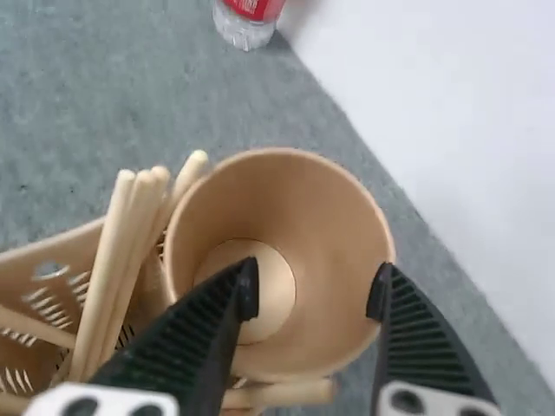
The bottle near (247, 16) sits 36.3 cm from the camera.
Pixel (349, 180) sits 18.1 cm from the camera.
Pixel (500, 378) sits 34.6 cm from the camera.
